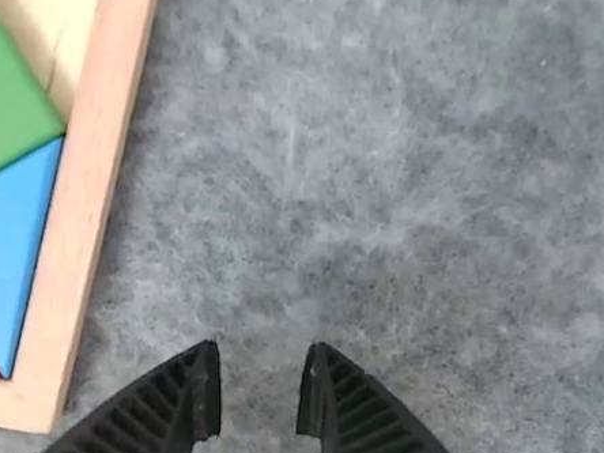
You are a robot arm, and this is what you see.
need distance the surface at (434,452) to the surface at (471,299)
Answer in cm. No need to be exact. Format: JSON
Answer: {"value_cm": 5}
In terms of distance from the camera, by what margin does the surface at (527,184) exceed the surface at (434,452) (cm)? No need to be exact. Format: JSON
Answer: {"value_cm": 5}
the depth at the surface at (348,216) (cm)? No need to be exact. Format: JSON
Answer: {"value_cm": 14}
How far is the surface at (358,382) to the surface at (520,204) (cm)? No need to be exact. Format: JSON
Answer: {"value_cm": 6}
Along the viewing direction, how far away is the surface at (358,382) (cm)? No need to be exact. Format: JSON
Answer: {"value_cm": 12}
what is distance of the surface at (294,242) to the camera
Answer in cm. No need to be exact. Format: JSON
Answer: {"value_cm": 13}
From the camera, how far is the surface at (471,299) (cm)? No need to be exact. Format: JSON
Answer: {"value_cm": 14}
